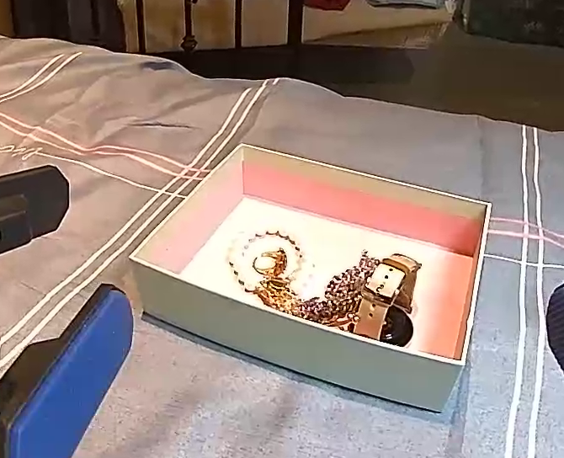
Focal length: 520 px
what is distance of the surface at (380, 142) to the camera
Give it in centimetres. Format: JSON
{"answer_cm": 50.8}
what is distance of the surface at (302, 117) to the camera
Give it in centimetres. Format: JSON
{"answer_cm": 54.7}
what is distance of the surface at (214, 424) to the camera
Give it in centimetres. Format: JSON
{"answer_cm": 26.7}
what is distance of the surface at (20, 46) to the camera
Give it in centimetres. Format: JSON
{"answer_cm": 68.1}
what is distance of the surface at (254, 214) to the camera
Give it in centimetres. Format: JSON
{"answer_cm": 41.5}
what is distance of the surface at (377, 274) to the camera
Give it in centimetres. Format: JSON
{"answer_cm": 28.8}
